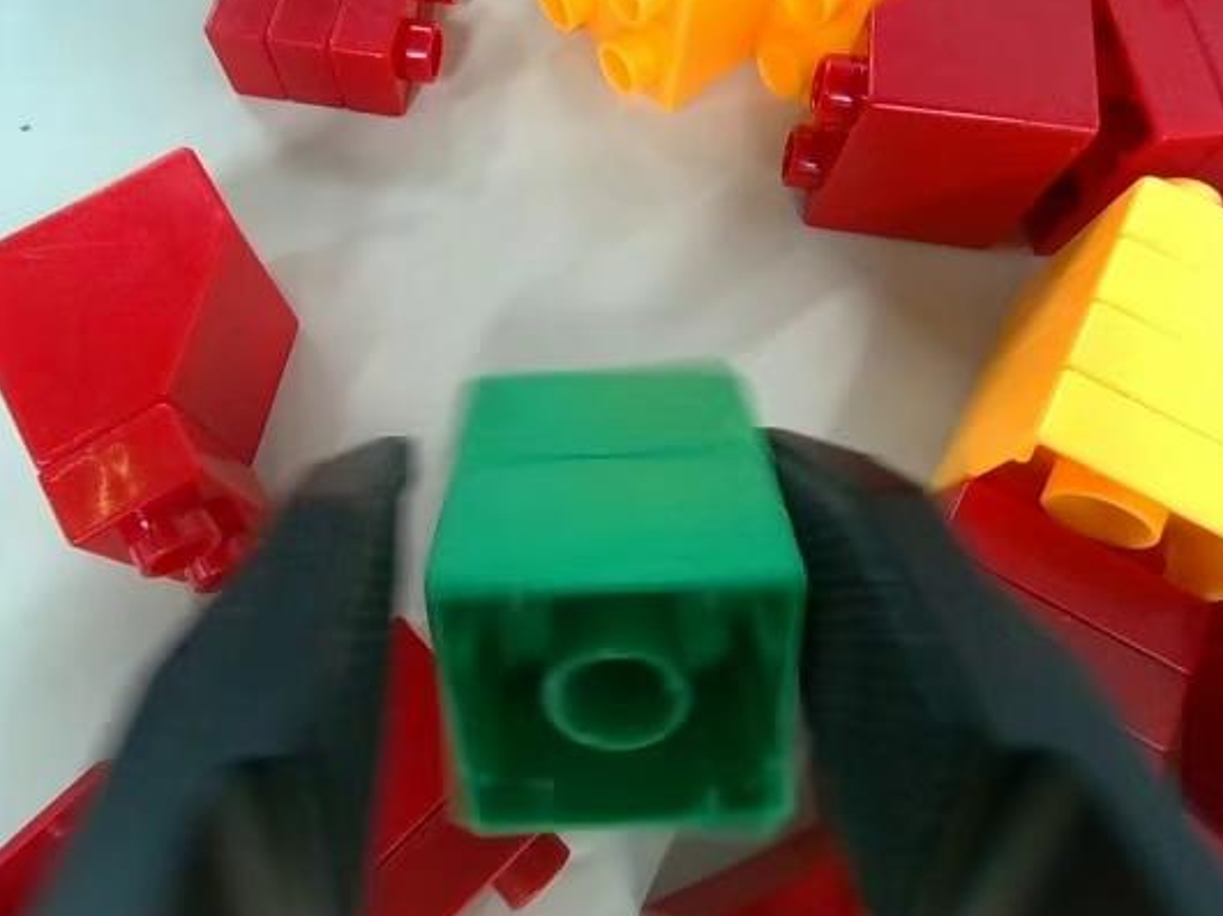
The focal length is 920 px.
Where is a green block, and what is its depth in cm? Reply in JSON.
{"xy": [612, 610], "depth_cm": 7.2}
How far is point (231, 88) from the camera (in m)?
0.146
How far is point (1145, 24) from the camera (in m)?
0.112
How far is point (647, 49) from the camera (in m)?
0.132
